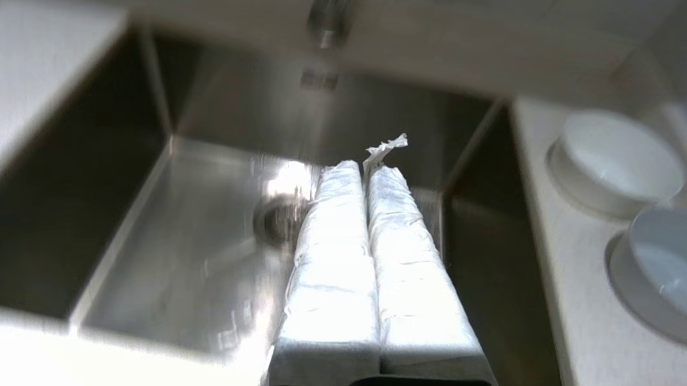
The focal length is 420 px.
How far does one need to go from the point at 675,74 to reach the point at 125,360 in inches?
25.61

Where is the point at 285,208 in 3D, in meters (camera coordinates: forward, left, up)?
(0.654, 0.093, -0.025)

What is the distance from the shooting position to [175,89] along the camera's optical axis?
0.602 meters

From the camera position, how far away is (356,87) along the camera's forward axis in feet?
1.857

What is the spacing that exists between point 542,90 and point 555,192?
178 mm

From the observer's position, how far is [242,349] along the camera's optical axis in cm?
51.0

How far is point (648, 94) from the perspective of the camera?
1.761 ft

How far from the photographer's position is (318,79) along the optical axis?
0.564 m

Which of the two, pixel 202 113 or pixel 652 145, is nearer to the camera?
pixel 652 145

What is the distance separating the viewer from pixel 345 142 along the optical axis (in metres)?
0.638

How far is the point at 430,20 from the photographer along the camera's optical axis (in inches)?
22.97

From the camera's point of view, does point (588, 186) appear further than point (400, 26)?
No

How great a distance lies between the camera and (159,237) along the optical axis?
0.590m

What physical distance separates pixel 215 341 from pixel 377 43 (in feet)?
1.471

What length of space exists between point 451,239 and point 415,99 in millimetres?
221

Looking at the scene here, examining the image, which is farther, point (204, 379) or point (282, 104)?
point (282, 104)

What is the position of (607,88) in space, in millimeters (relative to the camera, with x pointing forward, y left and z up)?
(580, -357, 142)
